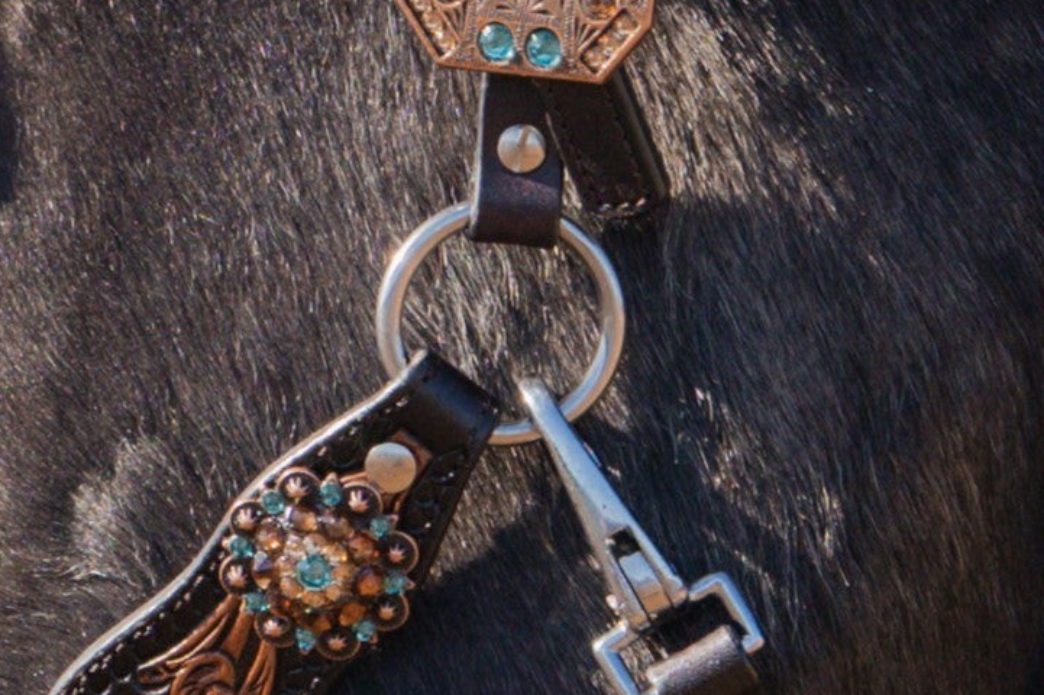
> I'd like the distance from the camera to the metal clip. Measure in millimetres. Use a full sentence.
The metal clip is at a depth of 906 millimetres.
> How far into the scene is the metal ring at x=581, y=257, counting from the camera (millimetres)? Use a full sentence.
The distance between the lens and the metal ring at x=581, y=257 is 908 millimetres.
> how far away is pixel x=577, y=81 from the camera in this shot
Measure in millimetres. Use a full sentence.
From the look of it, pixel x=577, y=81 is 892 millimetres from the camera.
